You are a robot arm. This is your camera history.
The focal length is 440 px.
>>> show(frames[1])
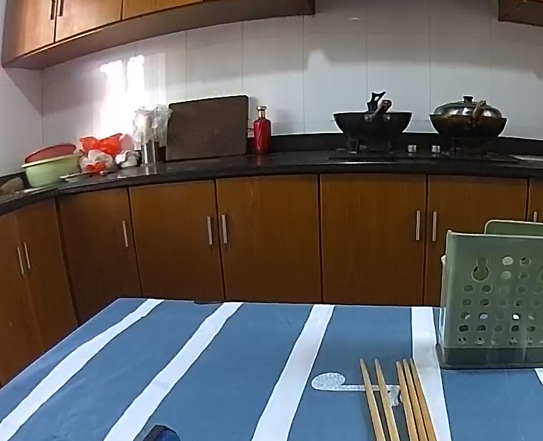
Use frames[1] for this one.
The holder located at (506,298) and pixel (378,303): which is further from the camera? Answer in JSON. {"result": "pixel (378,303)"}
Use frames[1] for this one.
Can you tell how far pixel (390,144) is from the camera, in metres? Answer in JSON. {"result_m": 1.71}
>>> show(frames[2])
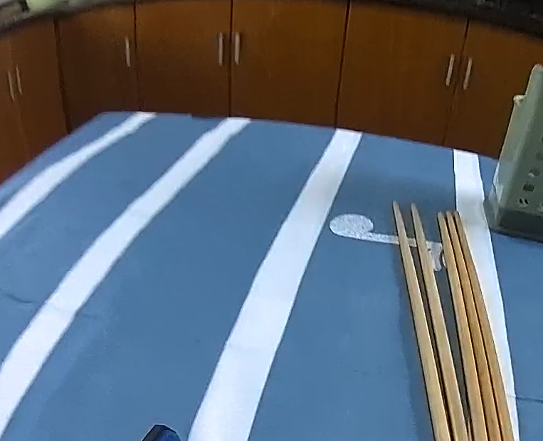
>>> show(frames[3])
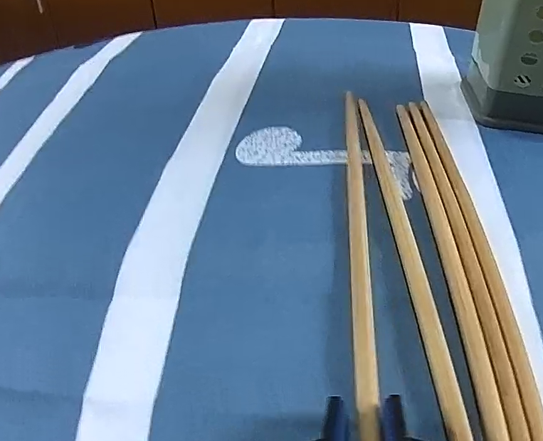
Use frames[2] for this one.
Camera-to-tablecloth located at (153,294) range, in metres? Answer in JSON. {"result_m": 0.26}
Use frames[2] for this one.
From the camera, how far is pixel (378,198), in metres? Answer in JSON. {"result_m": 0.36}
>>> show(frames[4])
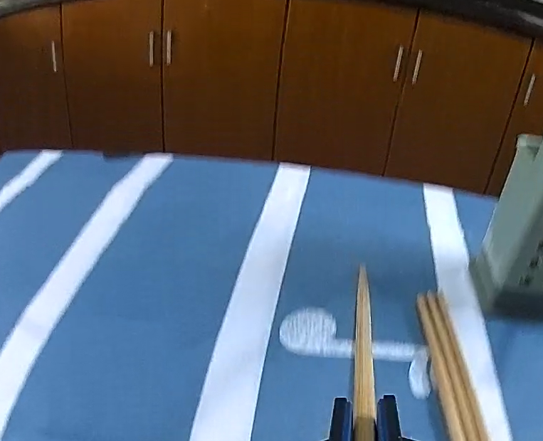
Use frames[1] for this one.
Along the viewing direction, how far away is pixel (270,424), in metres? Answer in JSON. {"result_m": 0.34}
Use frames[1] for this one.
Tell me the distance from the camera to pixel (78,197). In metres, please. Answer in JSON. {"result_m": 1.74}
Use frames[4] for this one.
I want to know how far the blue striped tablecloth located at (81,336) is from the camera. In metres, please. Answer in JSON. {"result_m": 0.23}
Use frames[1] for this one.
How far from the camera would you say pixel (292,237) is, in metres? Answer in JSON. {"result_m": 1.59}
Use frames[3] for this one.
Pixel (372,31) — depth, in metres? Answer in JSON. {"result_m": 0.32}
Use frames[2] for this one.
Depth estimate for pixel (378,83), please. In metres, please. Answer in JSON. {"result_m": 1.38}
